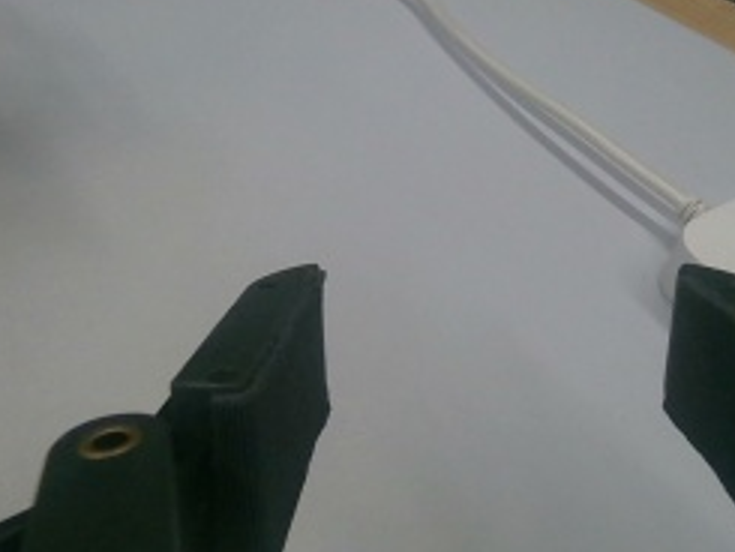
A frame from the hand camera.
What's the extra depth of pixel 445,112 beyond pixel 451,262, in centimeters? Answer in JSON.
=> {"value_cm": 7.2}
I'm wondering how far pixel 454,334 is from pixel 451,262. Answer in centimeters. Answer in JSON.
=> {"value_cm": 4.0}
Depth check: is pixel 205,142 in front of pixel 454,334 from the camera's point of view? Answer in JSON.
=> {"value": false}
Give the 3D distance separating pixel 427,1 and pixel 205,142. Answer in centimeters. Answer in JSON.
=> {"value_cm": 18.7}
Pixel 733,247 nearer to the lens than pixel 76,238? Answer in JSON.
=> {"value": true}
how far away is pixel 427,1 from the camera in this shot
Answer in centimeters. Answer in JSON.
=> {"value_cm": 43.4}
